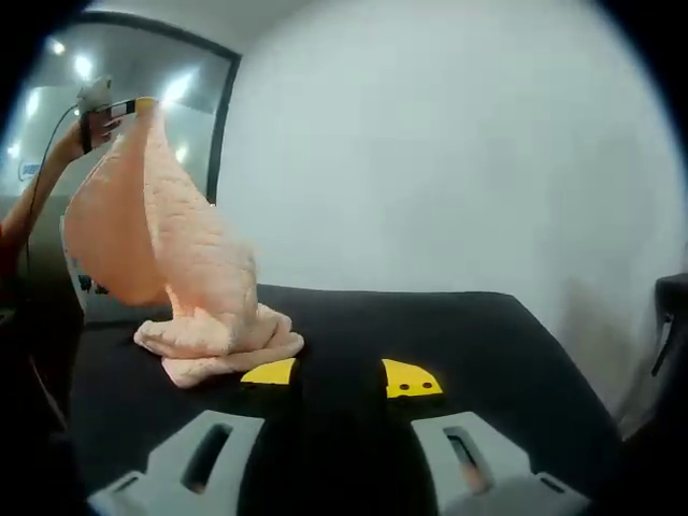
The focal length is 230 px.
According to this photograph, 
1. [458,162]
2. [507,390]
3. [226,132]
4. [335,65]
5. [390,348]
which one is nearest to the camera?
[507,390]

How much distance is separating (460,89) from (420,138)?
223mm

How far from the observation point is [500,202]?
473 mm

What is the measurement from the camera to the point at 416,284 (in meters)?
0.607

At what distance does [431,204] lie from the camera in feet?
1.869

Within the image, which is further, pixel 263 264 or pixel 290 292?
pixel 263 264

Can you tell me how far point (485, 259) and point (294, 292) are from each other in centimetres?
55.4

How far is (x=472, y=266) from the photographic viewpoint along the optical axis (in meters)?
0.527

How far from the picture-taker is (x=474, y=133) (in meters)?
0.482

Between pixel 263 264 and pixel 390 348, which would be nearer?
pixel 390 348

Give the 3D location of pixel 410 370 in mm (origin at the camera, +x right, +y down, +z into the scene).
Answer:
(32, 55, 98)

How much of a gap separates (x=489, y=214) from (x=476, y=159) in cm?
15.2

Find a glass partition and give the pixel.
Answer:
[54,99]

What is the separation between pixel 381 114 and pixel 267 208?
0.560m

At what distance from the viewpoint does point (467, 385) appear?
0.488 feet

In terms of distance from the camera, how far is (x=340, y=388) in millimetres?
166

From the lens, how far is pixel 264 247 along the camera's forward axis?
889 millimetres

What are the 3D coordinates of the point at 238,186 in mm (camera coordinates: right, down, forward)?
(-503, -340, 965)
